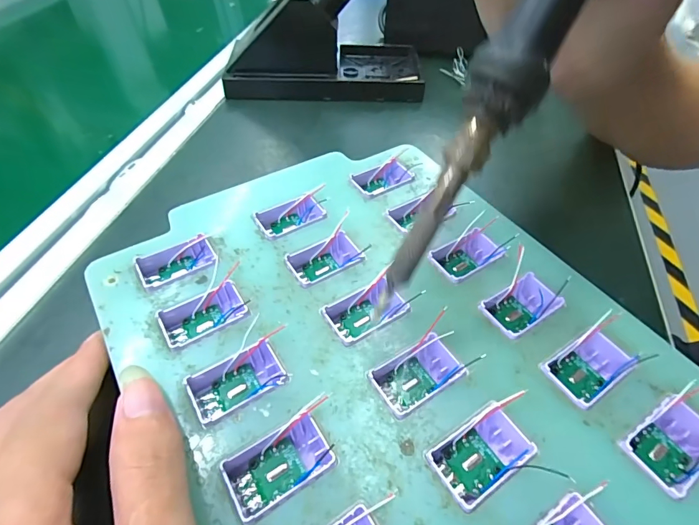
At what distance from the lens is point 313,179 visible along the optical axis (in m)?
0.216

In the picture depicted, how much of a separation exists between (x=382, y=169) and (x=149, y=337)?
0.470 feet

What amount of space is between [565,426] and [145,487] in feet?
0.420

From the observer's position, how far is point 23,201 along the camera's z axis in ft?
4.108

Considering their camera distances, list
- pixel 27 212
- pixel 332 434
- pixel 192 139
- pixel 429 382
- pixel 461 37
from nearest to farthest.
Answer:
pixel 332 434
pixel 429 382
pixel 192 139
pixel 461 37
pixel 27 212

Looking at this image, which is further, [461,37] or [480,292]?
[461,37]

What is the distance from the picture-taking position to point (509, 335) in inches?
6.14

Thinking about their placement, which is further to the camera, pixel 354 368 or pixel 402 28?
pixel 402 28

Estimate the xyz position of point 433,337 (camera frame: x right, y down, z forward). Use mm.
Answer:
(32, 28, 154)

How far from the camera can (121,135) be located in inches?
50.84

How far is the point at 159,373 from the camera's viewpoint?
0.142m

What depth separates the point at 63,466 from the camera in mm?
108

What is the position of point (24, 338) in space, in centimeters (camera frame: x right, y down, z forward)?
(-14.6, 3.4, 18.3)

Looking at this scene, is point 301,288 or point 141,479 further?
point 301,288

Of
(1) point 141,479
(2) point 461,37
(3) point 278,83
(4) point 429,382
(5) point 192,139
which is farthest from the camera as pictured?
(2) point 461,37

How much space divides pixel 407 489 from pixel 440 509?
0.41 inches

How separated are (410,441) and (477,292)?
0.070 meters

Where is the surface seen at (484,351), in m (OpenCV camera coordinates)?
(0.051, 0.033, 0.152)

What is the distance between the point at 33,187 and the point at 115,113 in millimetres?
345

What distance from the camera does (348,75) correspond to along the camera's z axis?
0.345 metres

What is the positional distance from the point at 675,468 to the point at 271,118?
0.307m

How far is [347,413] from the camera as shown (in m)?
0.136

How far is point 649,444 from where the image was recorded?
139mm
